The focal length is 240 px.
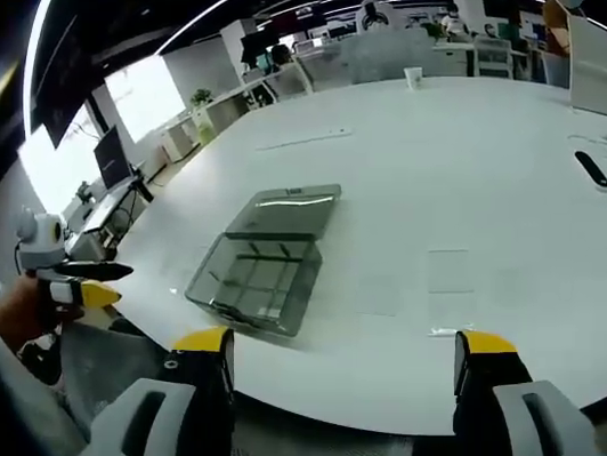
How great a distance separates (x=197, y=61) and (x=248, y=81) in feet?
5.872

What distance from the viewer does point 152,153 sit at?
13.121 ft

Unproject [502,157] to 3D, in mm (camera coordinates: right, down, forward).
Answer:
(360, -133, 316)

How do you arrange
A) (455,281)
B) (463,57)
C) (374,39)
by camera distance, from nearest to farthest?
(455,281), (374,39), (463,57)

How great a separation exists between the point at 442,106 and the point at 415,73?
25.5cm

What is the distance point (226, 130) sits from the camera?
1.130 metres

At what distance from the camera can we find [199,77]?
4.437m

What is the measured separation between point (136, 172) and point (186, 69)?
5145 mm

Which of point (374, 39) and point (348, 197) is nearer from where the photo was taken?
point (348, 197)

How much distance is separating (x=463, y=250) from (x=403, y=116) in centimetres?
46.6

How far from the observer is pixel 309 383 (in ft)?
0.671

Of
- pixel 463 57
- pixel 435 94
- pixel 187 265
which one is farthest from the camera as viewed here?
pixel 463 57

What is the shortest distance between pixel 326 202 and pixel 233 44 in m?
6.342

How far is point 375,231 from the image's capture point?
0.313 meters

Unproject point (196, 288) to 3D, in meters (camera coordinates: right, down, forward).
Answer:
(-0.151, 0.083, 0.307)

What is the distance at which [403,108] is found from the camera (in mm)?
605

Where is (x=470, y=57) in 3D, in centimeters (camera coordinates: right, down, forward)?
(168.3, -183.3, 159.8)

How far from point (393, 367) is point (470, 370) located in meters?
0.151

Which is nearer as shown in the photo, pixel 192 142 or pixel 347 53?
pixel 347 53

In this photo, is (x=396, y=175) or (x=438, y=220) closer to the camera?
(x=438, y=220)

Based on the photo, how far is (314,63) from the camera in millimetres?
1487

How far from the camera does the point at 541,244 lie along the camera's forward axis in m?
0.188

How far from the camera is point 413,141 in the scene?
447 millimetres
